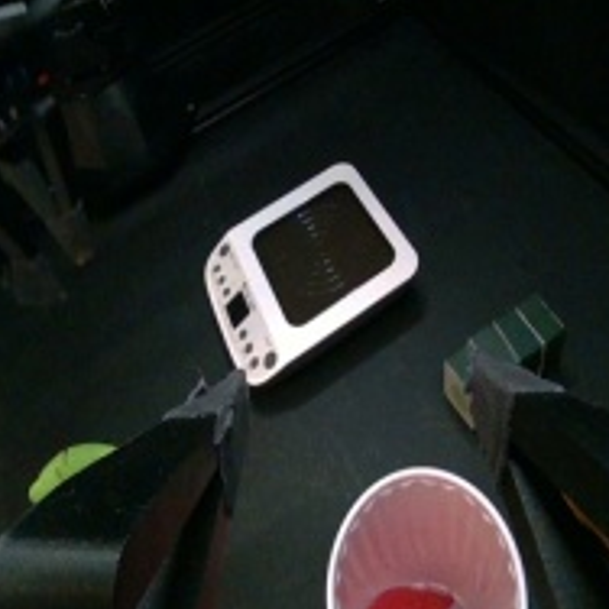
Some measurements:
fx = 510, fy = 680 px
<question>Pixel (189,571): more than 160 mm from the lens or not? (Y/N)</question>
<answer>N.</answer>
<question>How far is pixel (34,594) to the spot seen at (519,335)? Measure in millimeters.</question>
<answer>About 384 mm.</answer>
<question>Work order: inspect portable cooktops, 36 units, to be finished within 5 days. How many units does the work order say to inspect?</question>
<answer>The work order says to inspect 36 units.</answer>
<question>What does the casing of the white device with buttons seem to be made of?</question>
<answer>Glossy plastic</answer>
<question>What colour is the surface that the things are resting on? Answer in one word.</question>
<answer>Black</answer>
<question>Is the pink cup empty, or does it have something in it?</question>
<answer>It has something red in it</answer>
